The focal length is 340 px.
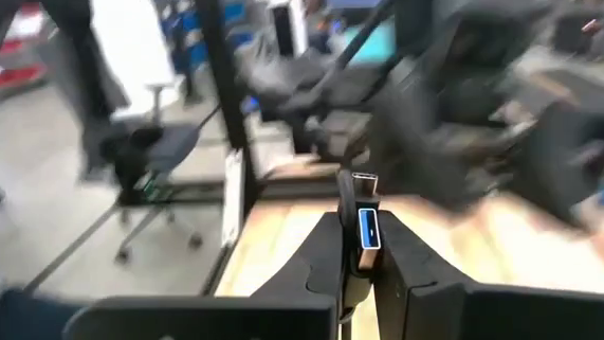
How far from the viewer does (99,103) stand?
0.614 metres

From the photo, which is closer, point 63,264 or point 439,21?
point 439,21

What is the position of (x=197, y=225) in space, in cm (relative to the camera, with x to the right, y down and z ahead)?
(-63.0, 33.3, 208.6)

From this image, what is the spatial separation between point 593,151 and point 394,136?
0.127 metres

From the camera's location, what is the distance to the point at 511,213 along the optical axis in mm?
522

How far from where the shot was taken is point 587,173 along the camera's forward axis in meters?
0.203

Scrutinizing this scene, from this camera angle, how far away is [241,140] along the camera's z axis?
0.607 metres

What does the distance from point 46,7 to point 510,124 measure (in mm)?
646

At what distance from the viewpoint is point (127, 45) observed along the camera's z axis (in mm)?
3715

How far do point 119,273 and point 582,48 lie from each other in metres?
4.989

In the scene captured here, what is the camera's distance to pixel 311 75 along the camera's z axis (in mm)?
1116

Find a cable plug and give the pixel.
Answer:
(366, 230)

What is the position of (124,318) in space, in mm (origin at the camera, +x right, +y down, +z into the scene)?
(-17, 15, 34)

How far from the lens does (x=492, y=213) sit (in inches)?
20.83

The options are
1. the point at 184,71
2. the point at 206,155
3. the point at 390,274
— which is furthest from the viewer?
the point at 184,71

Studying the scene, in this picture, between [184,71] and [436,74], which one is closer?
[436,74]

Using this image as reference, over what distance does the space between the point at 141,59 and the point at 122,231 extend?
2.411 m

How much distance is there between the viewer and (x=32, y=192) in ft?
8.590
